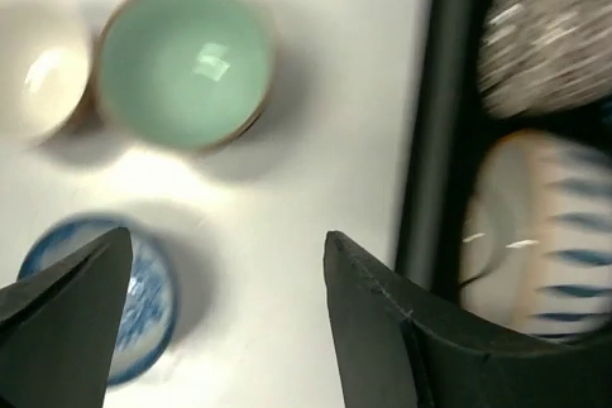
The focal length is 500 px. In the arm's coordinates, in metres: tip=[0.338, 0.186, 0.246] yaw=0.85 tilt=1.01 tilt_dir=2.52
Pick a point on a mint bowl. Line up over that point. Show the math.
Mint bowl: pixel (186, 61)
Going straight down, the gripper lands at: (287, 241)
Offset right in the picture ~ -0.071 m
Offset up in the picture ~ 0.132 m
Picture right, in the arm's axes = (cos(yaw), sin(yaw)) = (cos(0.85), sin(0.85)) = (0.660, 0.751)
Picture up, in the arm's axes = (-sin(yaw), cos(yaw)) = (-0.751, 0.660)
Move = offset right * picture right + offset up * picture up = -0.071 * (0.660, 0.751) + 0.132 * (-0.751, 0.660) = (-0.146, 0.034) m
Goal = tip + move = (0.338, 0.186) + (-0.146, 0.034) = (0.192, 0.220) m
Distance to move = sqrt((-0.146)**2 + 0.034**2) = 0.150 m
Lined up before the move (within 0.02 m)? 0.150 >= 0.02, so no
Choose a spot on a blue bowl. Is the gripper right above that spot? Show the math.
Blue bowl: pixel (144, 303)
Going straight down, the gripper lands at: (287, 241)
Offset right in the picture ~ -0.105 m
Offset up in the picture ~ -0.046 m
Picture right, in the arm's axes = (cos(yaw), sin(yaw)) = (cos(0.85), sin(0.85)) = (0.660, 0.751)
Picture up, in the arm's axes = (-sin(yaw), cos(yaw)) = (-0.751, 0.660)
Move = offset right * picture right + offset up * picture up = -0.105 * (0.660, 0.751) + (-0.046) * (-0.751, 0.660) = (-0.035, -0.109) m
Goal = tip + move = (0.338, 0.186) + (-0.035, -0.109) = (0.303, 0.077) m
Distance to move = sqrt((-0.035)**2 + (-0.109)**2) = 0.114 m
Lined up (within 0.02 m)? 0.114 >= 0.02, so no
